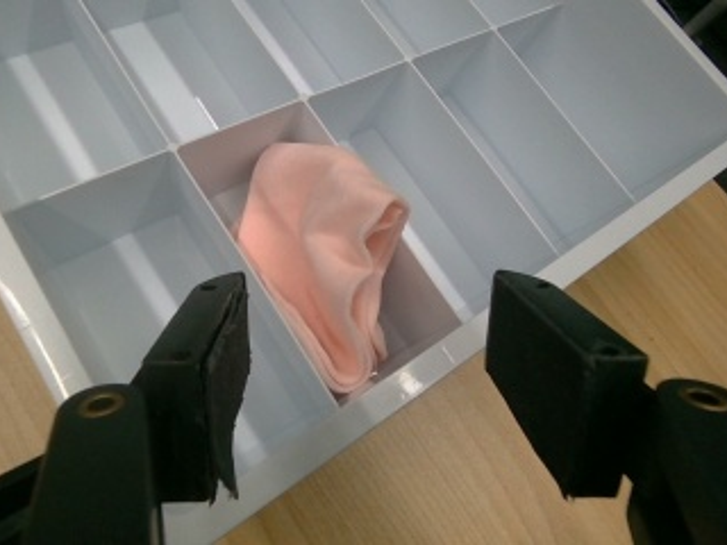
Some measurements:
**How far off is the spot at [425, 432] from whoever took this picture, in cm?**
22.6

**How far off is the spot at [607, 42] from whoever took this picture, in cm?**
28.1

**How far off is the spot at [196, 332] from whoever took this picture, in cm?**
7.5

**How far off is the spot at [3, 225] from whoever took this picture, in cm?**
12.6

